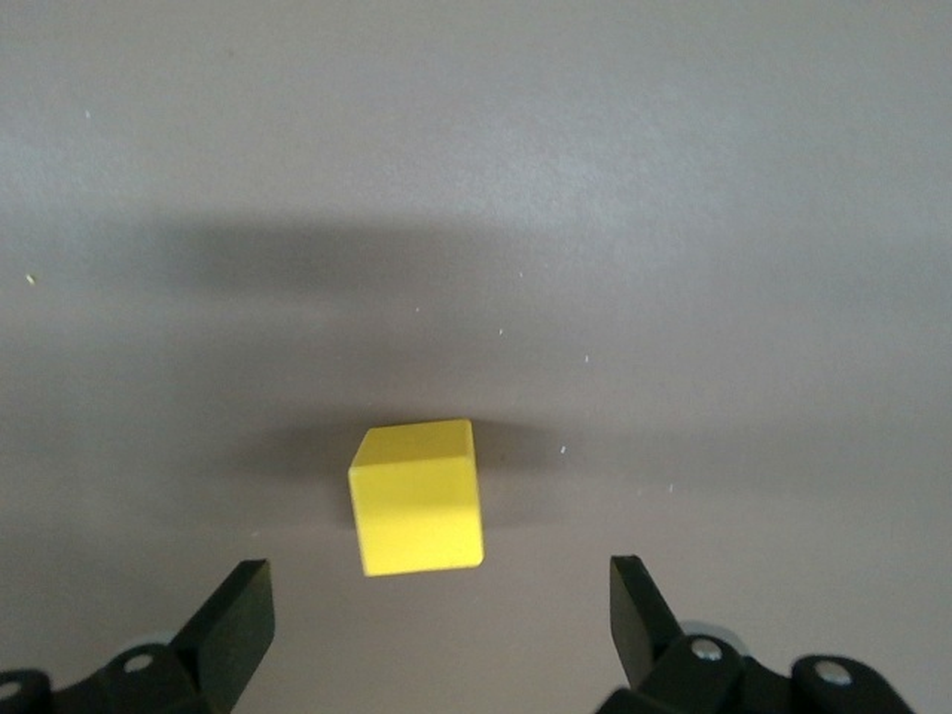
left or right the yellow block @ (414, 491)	Left.
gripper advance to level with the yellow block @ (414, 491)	62 millimeters.
